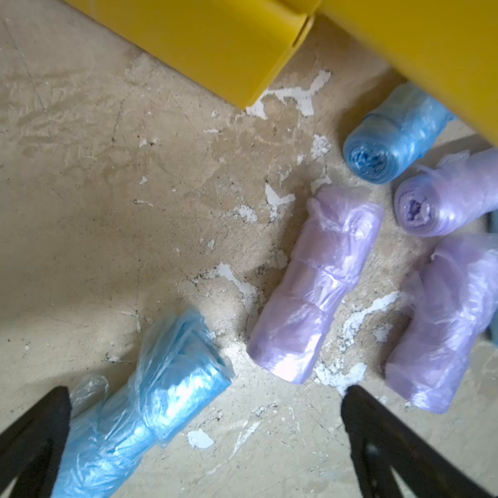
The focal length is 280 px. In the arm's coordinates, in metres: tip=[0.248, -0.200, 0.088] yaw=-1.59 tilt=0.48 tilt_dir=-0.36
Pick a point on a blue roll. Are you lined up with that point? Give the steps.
Blue roll: pixel (394, 137)
Spot straight below the gripper: (195, 350)
Gap right in the picture ≈ 0.108 m
Gap up in the picture ≈ 0.102 m
Picture right, in the arm's axes = (cos(yaw), sin(yaw)) = (cos(-1.59), sin(-1.59)) = (-0.019, -1.000)
Picture up, in the arm's axes = (-sin(yaw), cos(yaw)) = (1.000, -0.019)
Move = gap right * picture right + gap up * picture up = 0.108 * (-0.019, -1.000) + 0.102 * (1.000, -0.019) = (0.100, -0.110) m
New position = tip + move = (0.248, -0.200) + (0.100, -0.110) = (0.348, -0.310) m
Distance to move = sqrt(0.100^2 + (-0.110)^2) = 0.149 m
Lined up (within 0.02 m)? 0.149 >= 0.02, so no
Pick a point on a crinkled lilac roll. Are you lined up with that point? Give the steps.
Crinkled lilac roll: pixel (455, 291)
Spot straight below the gripper: (195, 350)
Gap right in the picture ≈ 0.158 m
Gap up in the picture ≈ 0.021 m
Picture right, in the arm's axes = (cos(yaw), sin(yaw)) = (cos(-1.59), sin(-1.59)) = (-0.019, -1.000)
Picture up, in the arm's axes = (-sin(yaw), cos(yaw)) = (1.000, -0.019)
Move = gap right * picture right + gap up * picture up = 0.158 * (-0.019, -1.000) + 0.021 * (1.000, -0.019) = (0.018, -0.158) m
New position = tip + move = (0.248, -0.200) + (0.018, -0.158) = (0.266, -0.358) m
Distance to move = sqrt(0.018^2 + (-0.158)^2) = 0.159 m
Lined up (within 0.02 m)? 0.159 >= 0.02, so no
